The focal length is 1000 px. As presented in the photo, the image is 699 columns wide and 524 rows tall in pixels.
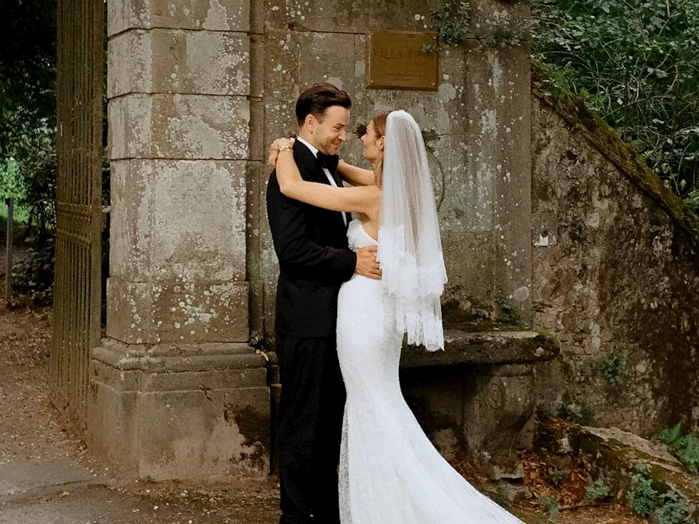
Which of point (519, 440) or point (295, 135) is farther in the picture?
point (519, 440)

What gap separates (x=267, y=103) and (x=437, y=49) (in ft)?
3.32

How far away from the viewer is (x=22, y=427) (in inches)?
248

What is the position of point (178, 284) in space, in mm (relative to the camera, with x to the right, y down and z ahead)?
(-886, 115, 5189)

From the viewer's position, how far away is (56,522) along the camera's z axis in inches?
183

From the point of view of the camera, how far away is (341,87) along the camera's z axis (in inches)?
213

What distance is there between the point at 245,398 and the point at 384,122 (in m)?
1.74

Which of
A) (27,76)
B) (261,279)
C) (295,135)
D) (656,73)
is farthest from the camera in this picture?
(27,76)

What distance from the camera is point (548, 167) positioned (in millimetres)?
5877

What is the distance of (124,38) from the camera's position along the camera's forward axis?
520 centimetres

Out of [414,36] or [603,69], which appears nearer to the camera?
[414,36]

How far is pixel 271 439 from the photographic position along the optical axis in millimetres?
5253

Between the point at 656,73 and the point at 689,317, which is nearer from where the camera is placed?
the point at 689,317

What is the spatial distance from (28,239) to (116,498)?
299 inches

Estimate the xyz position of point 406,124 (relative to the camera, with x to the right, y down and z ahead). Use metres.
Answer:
(0.24, -0.58, 4.21)

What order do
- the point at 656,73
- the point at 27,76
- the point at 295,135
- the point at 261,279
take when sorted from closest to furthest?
1. the point at 295,135
2. the point at 261,279
3. the point at 656,73
4. the point at 27,76

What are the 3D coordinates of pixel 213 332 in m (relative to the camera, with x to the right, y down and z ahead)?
(-0.71, 0.37, 5.24)

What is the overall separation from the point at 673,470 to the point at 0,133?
17236 mm

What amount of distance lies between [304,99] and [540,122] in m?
1.94

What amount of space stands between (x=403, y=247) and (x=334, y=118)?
671mm

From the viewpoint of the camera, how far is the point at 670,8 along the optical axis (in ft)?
31.1

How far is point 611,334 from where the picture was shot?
6.09 meters

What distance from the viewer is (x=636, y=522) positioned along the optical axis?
5095 millimetres
